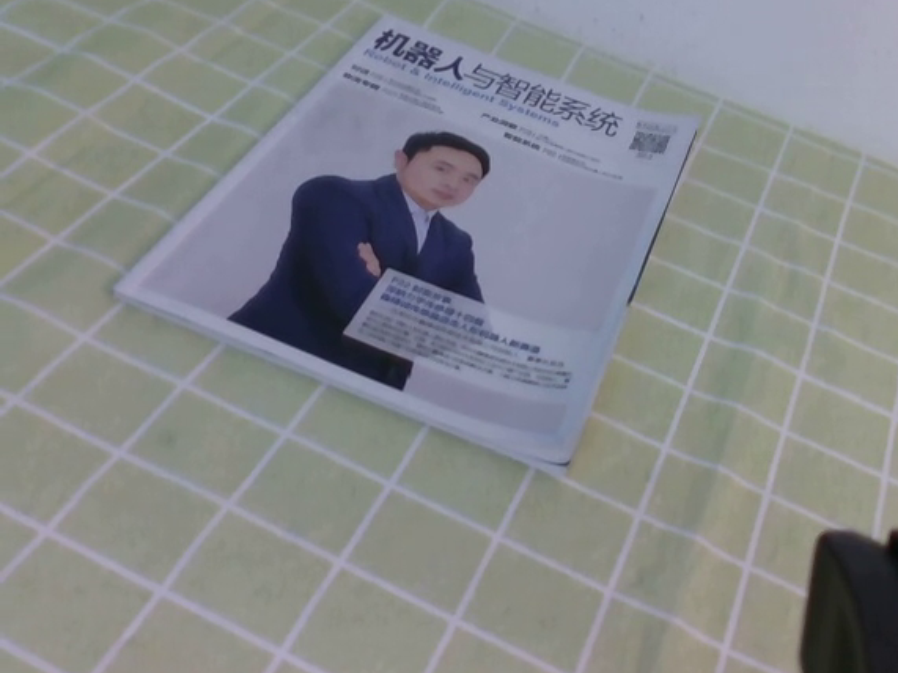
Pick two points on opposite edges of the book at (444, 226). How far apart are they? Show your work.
Actual span ≈ 21.2 cm
Endpoints: (249, 152), (631, 297)
Span in the image = √((631 − 249)² + (297 − 152)²) = 409 px
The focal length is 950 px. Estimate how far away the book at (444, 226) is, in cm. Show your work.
Depth = focal length × actual span ÷ span in the image = 950 × 21.2 ÷ 409 = 49.2 cm
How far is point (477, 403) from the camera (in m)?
0.424
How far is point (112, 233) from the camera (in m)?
0.444
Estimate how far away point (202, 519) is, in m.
0.363
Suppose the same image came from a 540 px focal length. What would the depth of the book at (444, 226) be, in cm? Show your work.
Depth = focal length × actual span ÷ span in the image = 540 × 21.2 ÷ 409 = 28.0 cm
